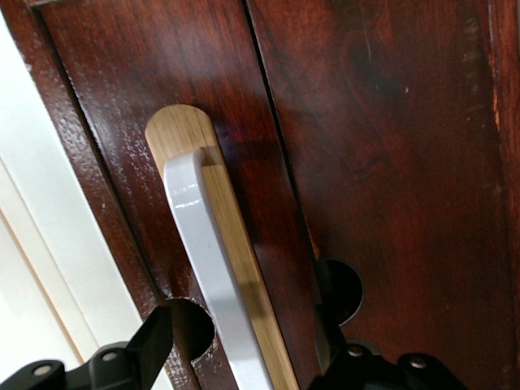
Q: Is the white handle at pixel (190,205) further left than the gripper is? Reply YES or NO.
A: YES
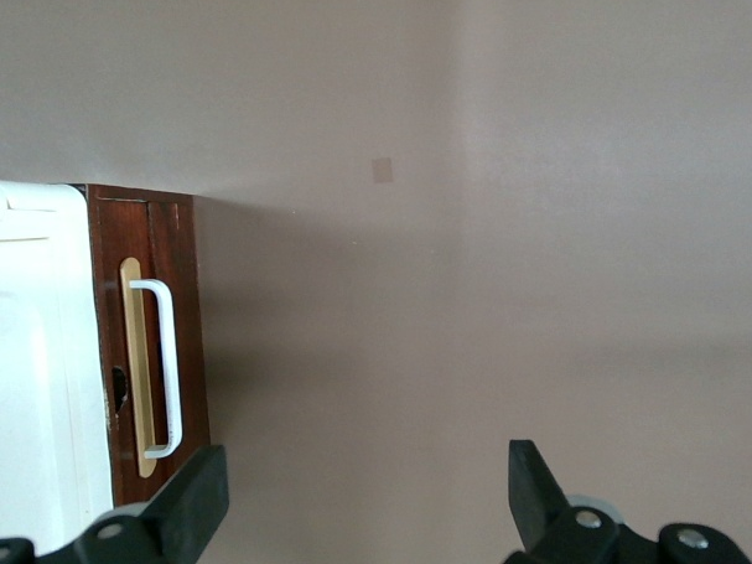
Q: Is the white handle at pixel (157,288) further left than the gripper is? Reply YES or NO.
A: YES
